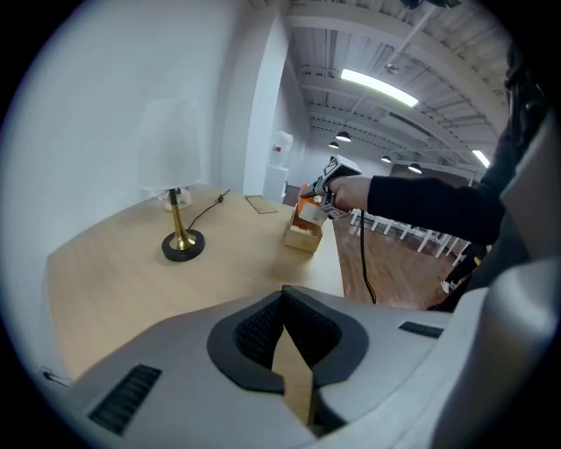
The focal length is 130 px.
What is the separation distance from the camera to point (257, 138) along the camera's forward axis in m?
1.055

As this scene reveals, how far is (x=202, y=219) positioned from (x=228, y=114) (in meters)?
0.970

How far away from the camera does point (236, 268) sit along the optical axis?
0.323 metres

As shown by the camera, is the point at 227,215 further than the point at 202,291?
Yes

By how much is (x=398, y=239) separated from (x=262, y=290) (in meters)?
3.829

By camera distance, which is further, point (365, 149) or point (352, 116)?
point (365, 149)

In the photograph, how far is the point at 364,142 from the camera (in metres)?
4.291

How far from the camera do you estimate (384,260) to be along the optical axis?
6.048 feet

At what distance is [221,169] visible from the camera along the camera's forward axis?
1.089 m

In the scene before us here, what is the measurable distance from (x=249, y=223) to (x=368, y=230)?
3.119 m

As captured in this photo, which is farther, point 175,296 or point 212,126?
point 212,126

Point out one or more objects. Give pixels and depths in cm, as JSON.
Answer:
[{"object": "small wooden box", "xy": [304, 238], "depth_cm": 42.4}]

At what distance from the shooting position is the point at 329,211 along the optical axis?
0.350 meters

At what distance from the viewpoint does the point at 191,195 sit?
655 mm

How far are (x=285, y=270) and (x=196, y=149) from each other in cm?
36.5

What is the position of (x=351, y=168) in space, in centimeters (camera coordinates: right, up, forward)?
(17.0, 13.6, 28.7)

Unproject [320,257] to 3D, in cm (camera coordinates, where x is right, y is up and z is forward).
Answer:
(12.9, -11.1, 42.8)

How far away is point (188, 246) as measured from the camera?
0.319 metres
